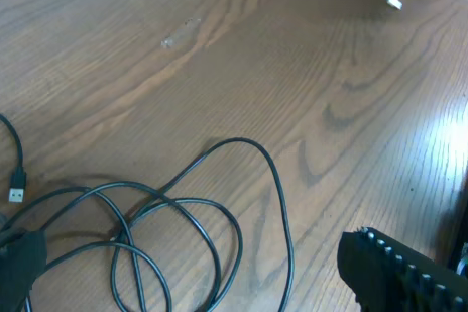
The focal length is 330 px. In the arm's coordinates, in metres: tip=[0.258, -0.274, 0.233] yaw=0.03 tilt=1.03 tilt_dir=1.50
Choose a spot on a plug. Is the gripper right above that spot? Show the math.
Plug: at (18, 177)
Where the gripper would land: (148, 307)
Error right in the picture ≈ -0.139 m
Error up in the picture ≈ 0.112 m
Picture right, in the arm's axes = (cos(yaw), sin(yaw)) = (cos(0.03), sin(0.03)) = (1.000, 0.030)
Picture up, in the arm's axes = (-sin(yaw), cos(yaw)) = (-0.030, 1.000)
Move = error right · picture right + error up · picture up = -0.139 · (1.000, 0.030) + 0.112 · (-0.030, 1.000) = (-0.142, 0.108) m
New position = tip + move = (0.258, -0.274) + (-0.142, 0.108) = (0.116, -0.166) m
Length of the move = √((-0.142)² + 0.108²) = 0.178 m
Lined up (within 0.02 m)? 0.178 ≥ 0.02, so no
